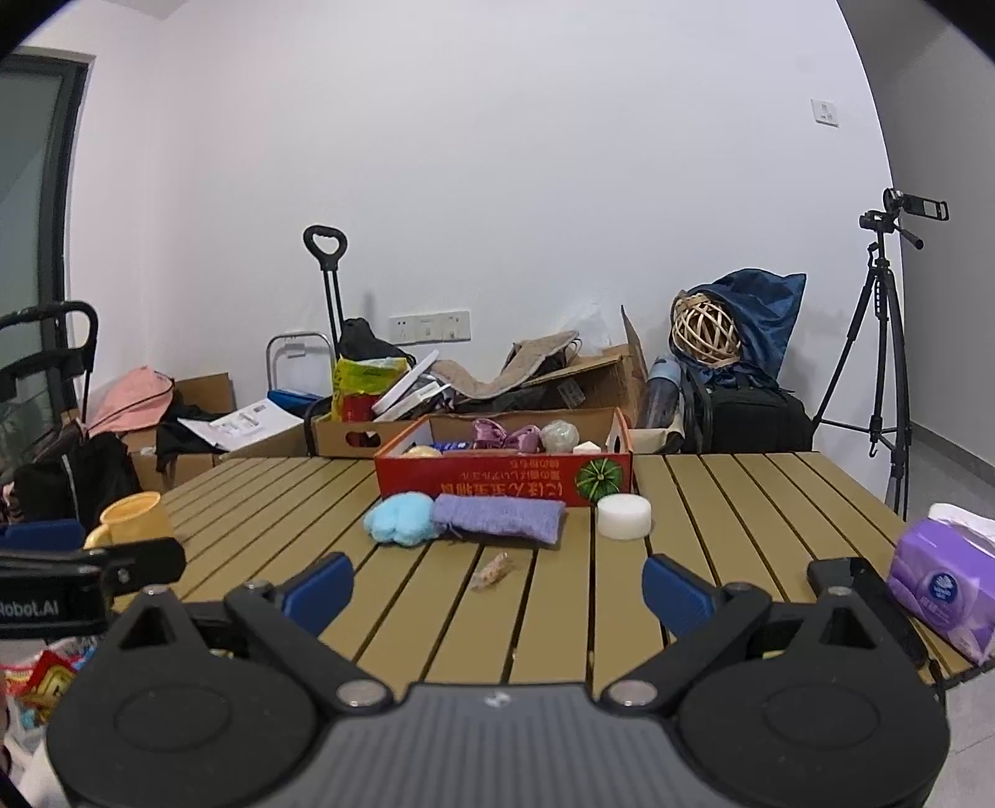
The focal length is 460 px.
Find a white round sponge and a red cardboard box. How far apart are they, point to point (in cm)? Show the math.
White round sponge: pixel (623, 514), depth ≈ 45.8 cm
Red cardboard box: pixel (571, 478), depth ≈ 53.6 cm
Gap in the image plane ≈ 5.4 cm
Depth gap = 53.6 - 45.8 = 7.8 cm
Total distance = √(gap in the image plane² + depth gap²) = √(5.4² + 7.8²) = 9.5 cm
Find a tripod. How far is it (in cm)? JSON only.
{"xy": [879, 284], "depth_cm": 75.3}
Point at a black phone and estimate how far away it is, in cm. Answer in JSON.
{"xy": [855, 573], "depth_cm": 31.5}
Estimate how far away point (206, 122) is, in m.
1.220
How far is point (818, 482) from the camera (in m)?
0.539
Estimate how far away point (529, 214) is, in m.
1.158
